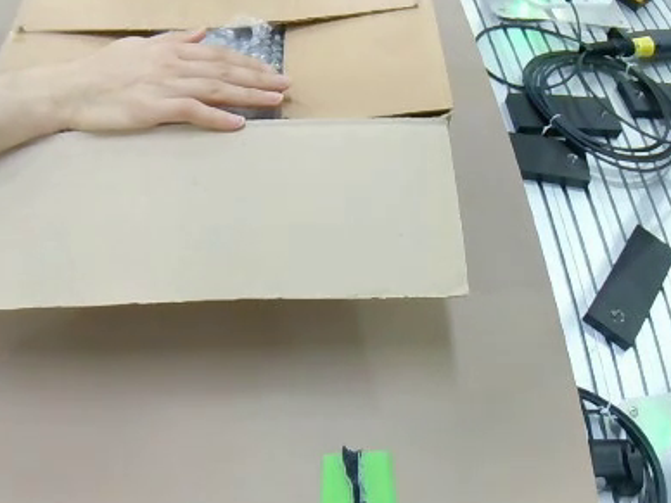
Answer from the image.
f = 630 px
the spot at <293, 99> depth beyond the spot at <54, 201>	0.06 m
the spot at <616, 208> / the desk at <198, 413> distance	0.55 m
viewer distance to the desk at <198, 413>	0.41 m
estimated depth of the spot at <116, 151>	0.40 m
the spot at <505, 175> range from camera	0.53 m
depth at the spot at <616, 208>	0.71 m
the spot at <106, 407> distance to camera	0.40 m
